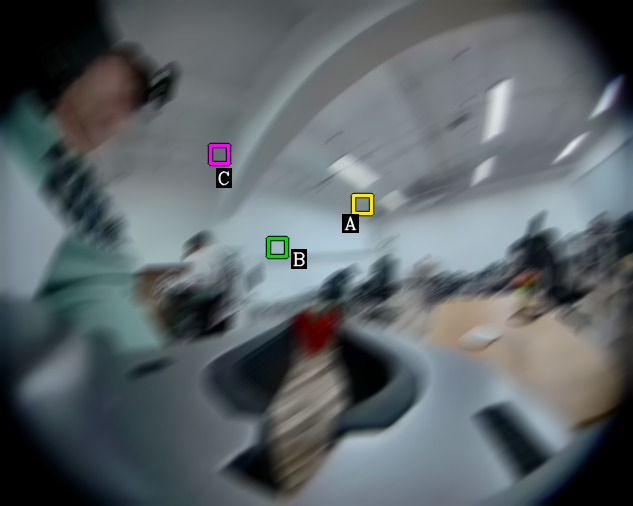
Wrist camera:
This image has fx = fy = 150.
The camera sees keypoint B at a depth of 3.0m.
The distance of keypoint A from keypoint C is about 4.3m.
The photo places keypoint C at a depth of 1.9m.
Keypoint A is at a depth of 4.8m.
